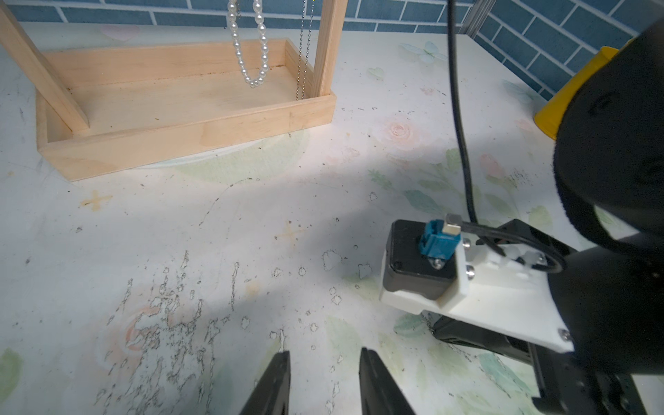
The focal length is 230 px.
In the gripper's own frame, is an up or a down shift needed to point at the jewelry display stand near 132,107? Up
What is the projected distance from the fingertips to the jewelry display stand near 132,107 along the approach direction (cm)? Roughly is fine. 24 cm
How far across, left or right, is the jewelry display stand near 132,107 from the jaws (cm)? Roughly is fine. Left by 23 cm
